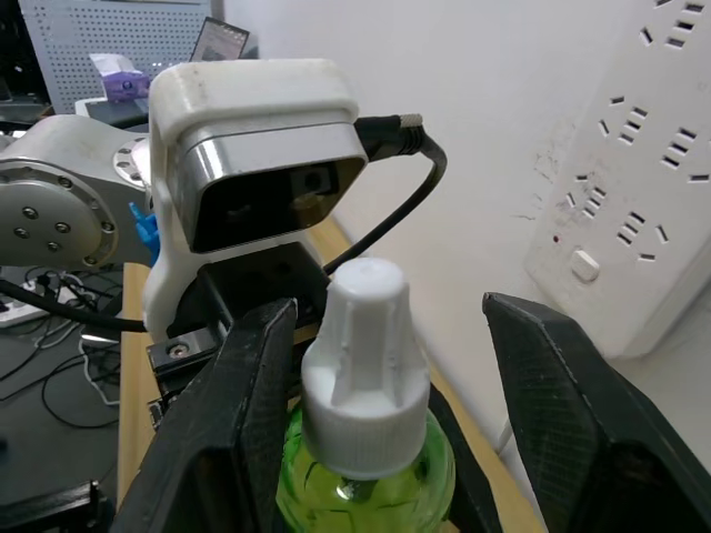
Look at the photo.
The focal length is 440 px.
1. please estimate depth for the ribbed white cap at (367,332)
Estimated at 8.0 centimeters.
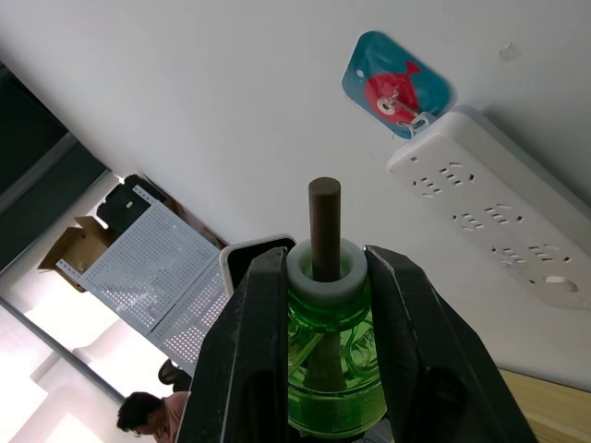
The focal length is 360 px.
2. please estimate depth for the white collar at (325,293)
Estimated at 8.5 centimeters.
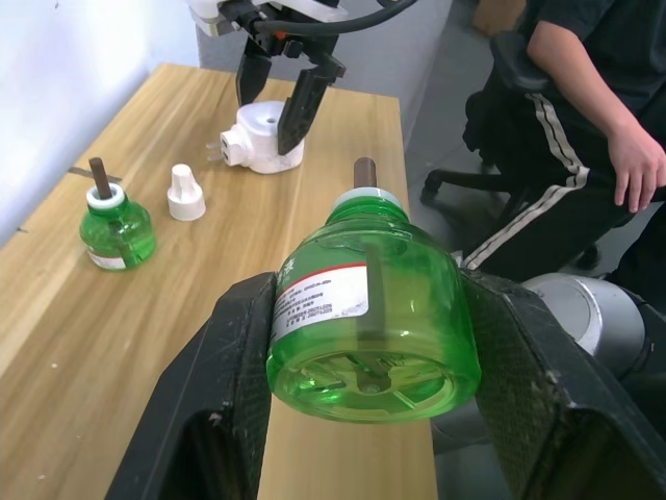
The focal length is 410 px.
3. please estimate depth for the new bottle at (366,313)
Estimated at 6.9 centimeters.
